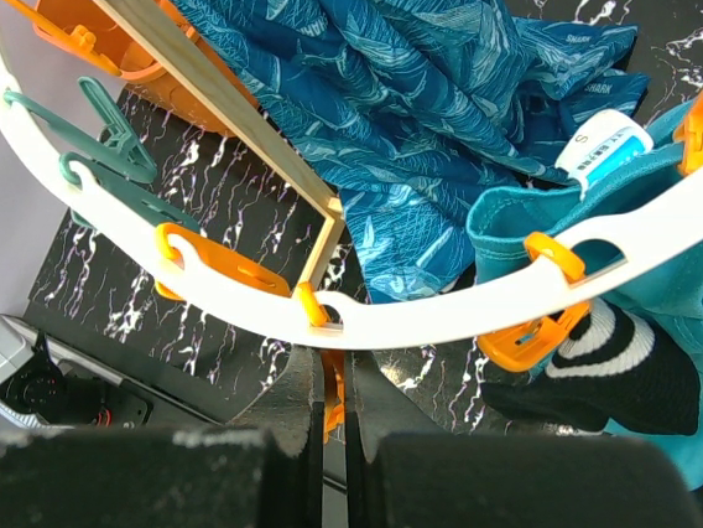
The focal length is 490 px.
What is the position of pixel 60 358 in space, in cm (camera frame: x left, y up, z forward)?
(40.9, -13.2, 66.1)

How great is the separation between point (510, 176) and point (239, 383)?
37.0 centimetres

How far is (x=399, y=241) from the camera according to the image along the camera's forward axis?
46.4 cm

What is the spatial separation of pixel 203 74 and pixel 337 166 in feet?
0.582

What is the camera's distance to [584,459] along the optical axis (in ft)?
0.108

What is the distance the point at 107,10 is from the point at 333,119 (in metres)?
0.162

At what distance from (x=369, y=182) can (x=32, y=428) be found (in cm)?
59.8

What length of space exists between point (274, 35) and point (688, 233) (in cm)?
28.1

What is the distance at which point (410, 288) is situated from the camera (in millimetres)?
462

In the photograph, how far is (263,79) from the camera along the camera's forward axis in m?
0.320

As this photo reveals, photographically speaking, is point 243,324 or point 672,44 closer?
point 243,324

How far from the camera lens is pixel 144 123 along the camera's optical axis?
0.787m

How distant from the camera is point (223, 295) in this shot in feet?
0.462

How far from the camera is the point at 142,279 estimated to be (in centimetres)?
67.5

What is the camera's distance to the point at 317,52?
1.079ft

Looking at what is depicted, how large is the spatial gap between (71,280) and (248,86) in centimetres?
55.9

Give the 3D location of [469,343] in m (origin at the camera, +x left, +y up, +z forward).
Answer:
(-0.113, -0.077, 0.466)

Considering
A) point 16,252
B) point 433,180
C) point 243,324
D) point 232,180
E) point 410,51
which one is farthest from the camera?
point 16,252

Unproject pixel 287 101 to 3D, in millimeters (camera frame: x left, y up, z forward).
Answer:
(46, 118, 354)

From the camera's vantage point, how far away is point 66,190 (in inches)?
7.06

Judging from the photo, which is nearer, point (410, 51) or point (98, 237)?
point (410, 51)

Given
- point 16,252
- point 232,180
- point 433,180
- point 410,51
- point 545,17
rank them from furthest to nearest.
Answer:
point 16,252, point 232,180, point 545,17, point 433,180, point 410,51

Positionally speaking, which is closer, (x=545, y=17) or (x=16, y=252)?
(x=545, y=17)
